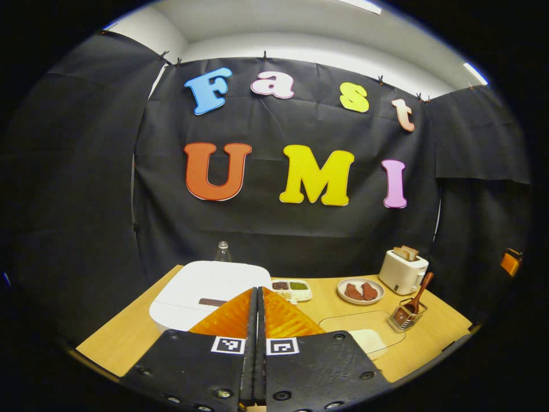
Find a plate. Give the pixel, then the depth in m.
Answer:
(359, 290), 0.556 m

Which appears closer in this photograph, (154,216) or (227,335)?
(227,335)

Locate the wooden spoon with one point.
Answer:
(420, 293)

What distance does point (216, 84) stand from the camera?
2.271ft

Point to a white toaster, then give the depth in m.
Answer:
[403,272], 0.508 m

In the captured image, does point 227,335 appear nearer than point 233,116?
Yes

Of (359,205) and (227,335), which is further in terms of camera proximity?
(359,205)

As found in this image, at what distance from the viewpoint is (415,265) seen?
1.552ft

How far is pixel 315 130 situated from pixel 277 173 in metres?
0.294

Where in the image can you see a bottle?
(223, 252)

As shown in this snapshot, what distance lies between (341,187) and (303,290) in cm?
51.9

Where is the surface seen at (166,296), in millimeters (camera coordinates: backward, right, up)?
(-247, -193, -184)

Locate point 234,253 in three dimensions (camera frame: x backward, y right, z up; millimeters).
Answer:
(-768, -177, -239)

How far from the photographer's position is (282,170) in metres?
0.769

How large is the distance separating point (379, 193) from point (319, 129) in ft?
1.489

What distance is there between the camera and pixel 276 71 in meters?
0.693

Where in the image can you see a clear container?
[365, 332]

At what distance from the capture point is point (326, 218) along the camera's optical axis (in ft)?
2.628

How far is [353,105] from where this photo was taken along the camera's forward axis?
0.744m

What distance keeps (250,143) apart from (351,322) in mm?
843

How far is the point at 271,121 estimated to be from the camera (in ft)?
2.449

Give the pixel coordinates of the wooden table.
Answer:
(132, 337)

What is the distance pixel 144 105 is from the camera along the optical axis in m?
0.598
